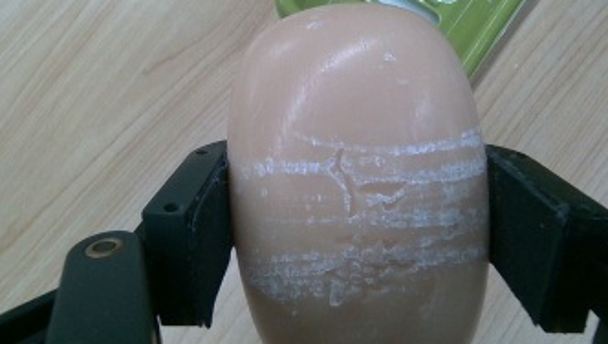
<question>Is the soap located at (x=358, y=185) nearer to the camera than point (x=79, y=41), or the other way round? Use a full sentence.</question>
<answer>The nearer to the camera, of point (x=79, y=41) and the soap located at (x=358, y=185), is the soap located at (x=358, y=185).</answer>
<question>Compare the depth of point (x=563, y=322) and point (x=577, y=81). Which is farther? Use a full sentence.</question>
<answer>Comparing point (x=577, y=81) and point (x=563, y=322), the more distant object is point (x=577, y=81).</answer>
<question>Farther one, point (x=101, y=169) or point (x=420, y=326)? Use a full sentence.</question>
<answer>Measured from the camera, the farther of point (x=101, y=169) and point (x=420, y=326) is point (x=101, y=169).</answer>
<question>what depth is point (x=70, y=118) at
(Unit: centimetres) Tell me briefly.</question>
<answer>The camera sees point (x=70, y=118) at a depth of 21.1 cm.</answer>
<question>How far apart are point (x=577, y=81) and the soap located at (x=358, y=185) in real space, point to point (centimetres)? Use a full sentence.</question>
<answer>The segment joining point (x=577, y=81) and the soap located at (x=358, y=185) has a length of 17.4 cm.</answer>
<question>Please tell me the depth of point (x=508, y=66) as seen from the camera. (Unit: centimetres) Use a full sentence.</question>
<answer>In this image, the depth of point (x=508, y=66) is roughly 19.1 cm.</answer>
